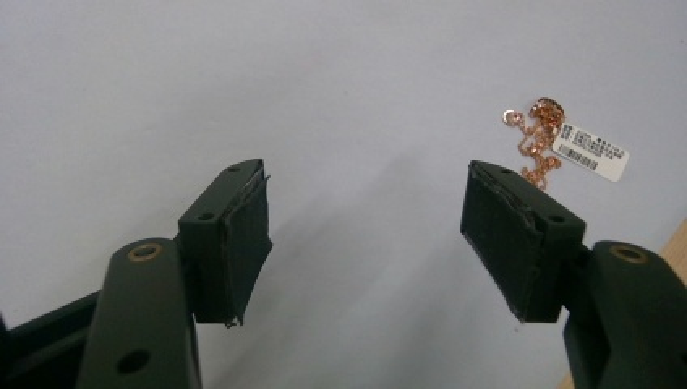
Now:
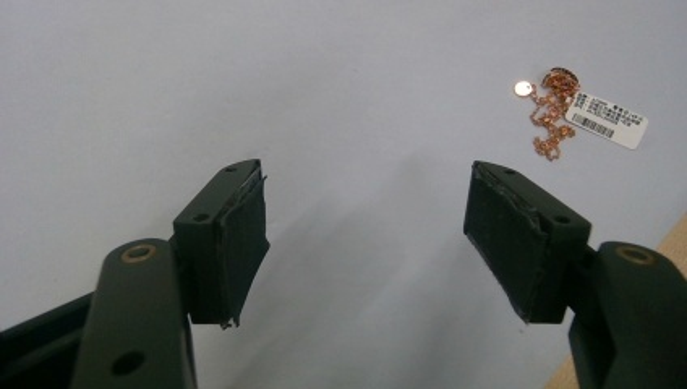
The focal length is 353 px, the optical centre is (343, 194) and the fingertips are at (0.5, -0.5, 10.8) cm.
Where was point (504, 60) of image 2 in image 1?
[494, 87]
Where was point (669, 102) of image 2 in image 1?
[648, 138]
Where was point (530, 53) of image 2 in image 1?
[518, 82]
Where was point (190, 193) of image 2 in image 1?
[184, 193]
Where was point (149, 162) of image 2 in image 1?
[141, 160]
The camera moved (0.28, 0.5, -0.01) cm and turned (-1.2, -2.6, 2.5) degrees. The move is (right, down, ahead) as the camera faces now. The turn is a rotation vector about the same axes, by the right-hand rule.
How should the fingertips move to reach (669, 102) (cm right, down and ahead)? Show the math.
Match in image 1: (648, 138)
Lens distortion: small
Without the rotation = (648, 138) rotated by (1.2, 2.6, -2.5) degrees = (675, 114)
Parallax in y = 114 − 102 = 12 px
Pixels from centre = 114 − 194 = -80 px
Depth = (focal length × move down − pixels from centre × move ahead) ÷ parallax = (353 × 0.5 − (-80) × (-0.01)) ÷ 12 = (176.5 − 0.8) ÷ 12 = 175.7 ÷ 12 = 14.6 cm
Right of the camera = (x − centre x) × depth ÷ focal length = (669 − 343) × 14.6 ÷ 353 = 13.5 cm
Down from the camera = (y − centre y) × depth ÷ focal length = (102 − 194) × 14.6 ÷ 353 = -3.8 cm
From the fingertips = (right, down, depth) − fingertips = (13.5, -3.8, 14.6) − (0.5, -0.5, 10.8) = (13.0, -3.3, 3.8) cm
Between the fingers? no
